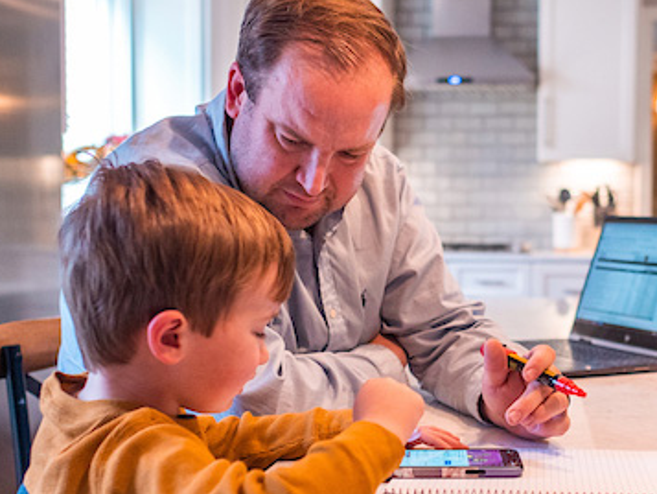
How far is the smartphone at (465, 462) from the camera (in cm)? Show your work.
Edge pixels: (399, 463), (523, 463)
Real size across the view ≈ 13.3 cm
Size in pixels = 523 - 399 = 124 px
Focal length ≈ 940 px
Depth = focal length × real size / size in pixels = 940 × 13.3 / 124 = 100.8 cm
